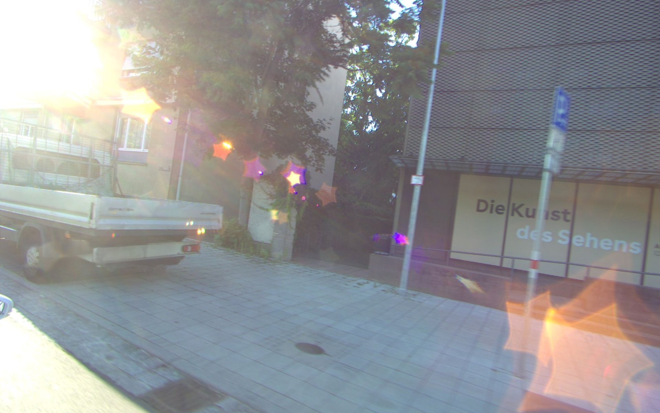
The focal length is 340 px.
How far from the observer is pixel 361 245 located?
54.1 ft

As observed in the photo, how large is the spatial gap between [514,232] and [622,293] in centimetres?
336

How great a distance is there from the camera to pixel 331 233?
1517 cm

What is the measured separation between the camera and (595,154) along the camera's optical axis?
28.0ft

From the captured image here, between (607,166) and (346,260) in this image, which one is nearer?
(607,166)

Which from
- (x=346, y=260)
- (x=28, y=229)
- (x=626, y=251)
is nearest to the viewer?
(x=28, y=229)

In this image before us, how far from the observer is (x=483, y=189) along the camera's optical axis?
402 inches

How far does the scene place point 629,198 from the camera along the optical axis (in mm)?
8825

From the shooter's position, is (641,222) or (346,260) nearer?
(641,222)

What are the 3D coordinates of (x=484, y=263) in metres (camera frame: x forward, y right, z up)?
(10.10, 4.54, -1.38)

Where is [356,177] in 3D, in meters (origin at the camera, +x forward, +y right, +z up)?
(26.14, 1.93, 2.87)

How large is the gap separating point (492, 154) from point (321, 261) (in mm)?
6028

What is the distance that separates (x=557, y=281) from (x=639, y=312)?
7.72 feet

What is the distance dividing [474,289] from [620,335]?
2.49 m

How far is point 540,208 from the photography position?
9.61m

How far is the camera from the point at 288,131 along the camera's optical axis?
11140 millimetres

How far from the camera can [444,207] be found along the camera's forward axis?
10481 millimetres

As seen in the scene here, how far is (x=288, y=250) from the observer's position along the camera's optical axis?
9.90 meters

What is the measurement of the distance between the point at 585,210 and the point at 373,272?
20.0 feet

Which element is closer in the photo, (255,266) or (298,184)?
(255,266)

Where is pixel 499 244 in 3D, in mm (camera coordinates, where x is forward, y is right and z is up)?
(9956, 4939, -802)

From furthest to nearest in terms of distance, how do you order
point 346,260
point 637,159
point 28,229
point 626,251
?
point 346,260 → point 626,251 → point 637,159 → point 28,229

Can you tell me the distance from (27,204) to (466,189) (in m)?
10.2
